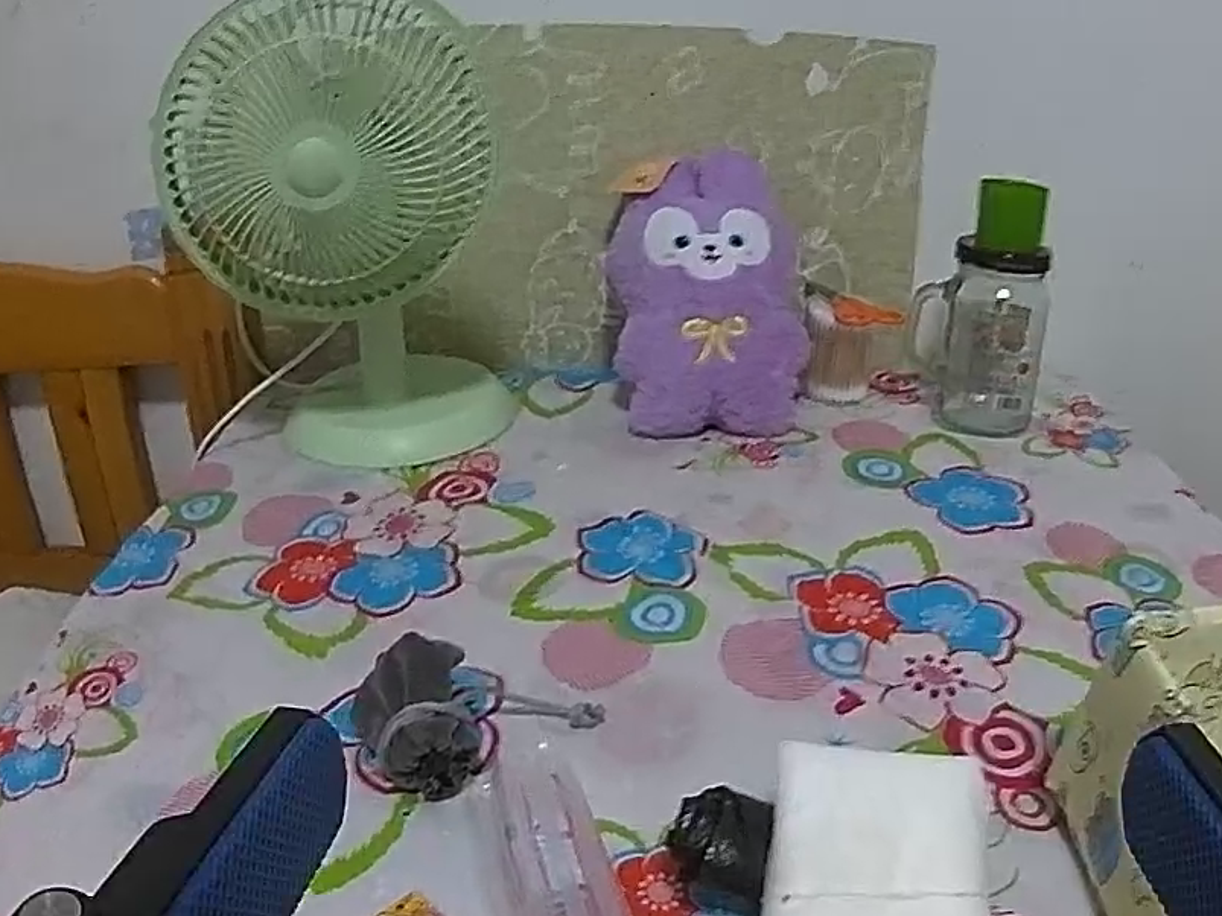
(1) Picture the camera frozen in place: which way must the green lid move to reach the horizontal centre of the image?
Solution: left
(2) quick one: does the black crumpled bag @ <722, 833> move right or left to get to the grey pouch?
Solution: left
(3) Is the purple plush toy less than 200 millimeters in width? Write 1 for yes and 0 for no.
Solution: 1
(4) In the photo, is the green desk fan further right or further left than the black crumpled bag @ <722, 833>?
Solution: left
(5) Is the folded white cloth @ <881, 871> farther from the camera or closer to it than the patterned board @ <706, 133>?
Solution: closer
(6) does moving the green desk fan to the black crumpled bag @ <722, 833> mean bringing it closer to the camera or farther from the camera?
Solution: closer
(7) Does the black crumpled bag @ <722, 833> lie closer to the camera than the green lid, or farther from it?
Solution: closer
